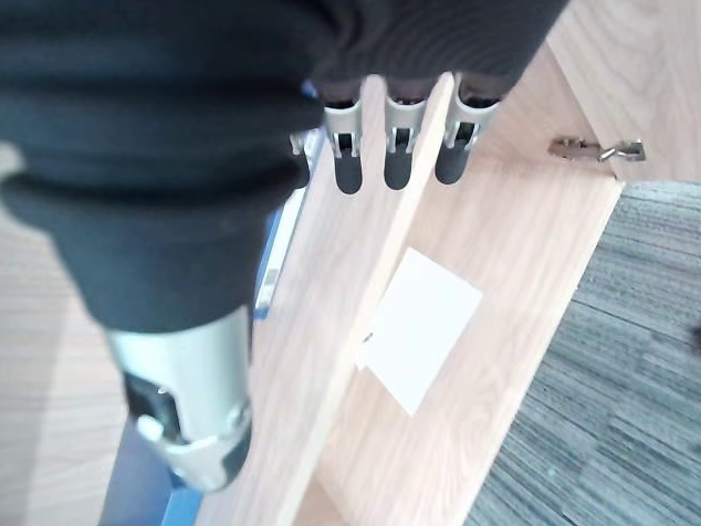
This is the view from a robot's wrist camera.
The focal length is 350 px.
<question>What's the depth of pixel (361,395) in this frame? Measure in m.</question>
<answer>Approx. 0.622 meters.</answer>
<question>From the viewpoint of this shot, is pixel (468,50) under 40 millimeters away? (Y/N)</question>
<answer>N.</answer>
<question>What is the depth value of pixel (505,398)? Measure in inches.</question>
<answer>Approx. 19.3 inches.</answer>
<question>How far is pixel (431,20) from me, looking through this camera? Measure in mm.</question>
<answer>Approx. 70 millimeters.</answer>
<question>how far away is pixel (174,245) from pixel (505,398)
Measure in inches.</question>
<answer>Approx. 20.9 inches.</answer>
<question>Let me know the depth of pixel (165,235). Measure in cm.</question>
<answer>Approx. 6.0 centimeters.</answer>
